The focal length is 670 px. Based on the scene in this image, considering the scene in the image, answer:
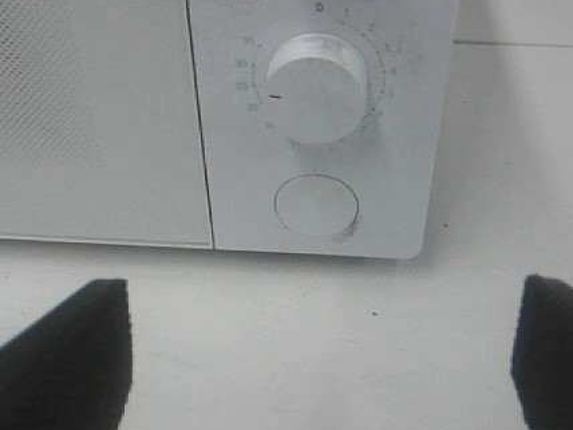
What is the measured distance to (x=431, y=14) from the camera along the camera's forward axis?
221mm

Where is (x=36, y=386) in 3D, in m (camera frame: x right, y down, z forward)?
(-0.031, 0.021, 0.088)

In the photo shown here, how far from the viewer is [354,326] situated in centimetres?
29.7

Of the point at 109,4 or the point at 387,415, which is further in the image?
the point at 387,415

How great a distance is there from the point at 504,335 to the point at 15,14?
23.4 centimetres

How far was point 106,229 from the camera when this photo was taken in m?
0.31

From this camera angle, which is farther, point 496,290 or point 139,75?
point 496,290

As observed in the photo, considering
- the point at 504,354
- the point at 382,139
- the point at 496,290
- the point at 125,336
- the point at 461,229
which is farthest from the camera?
the point at 461,229

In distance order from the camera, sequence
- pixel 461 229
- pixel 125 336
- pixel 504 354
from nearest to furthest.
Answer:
pixel 125 336 < pixel 504 354 < pixel 461 229

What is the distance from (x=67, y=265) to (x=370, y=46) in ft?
0.61

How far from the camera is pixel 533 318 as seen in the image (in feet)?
0.37

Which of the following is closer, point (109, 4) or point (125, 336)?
point (125, 336)

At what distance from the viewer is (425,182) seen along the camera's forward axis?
10.70 inches

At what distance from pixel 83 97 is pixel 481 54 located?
1.062 ft

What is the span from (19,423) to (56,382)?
0.034 feet

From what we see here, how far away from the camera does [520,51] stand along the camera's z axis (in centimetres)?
48.9

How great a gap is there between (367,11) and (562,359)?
0.15 metres

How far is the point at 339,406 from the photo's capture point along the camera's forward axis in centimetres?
26.8

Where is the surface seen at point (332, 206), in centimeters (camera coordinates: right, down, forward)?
(2.0, -0.3, 28.4)

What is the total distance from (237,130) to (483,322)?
0.14 metres

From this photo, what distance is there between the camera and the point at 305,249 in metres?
0.30

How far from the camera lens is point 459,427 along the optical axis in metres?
0.26

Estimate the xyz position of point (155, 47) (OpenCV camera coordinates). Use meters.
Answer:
(-0.048, -0.062, 0.245)
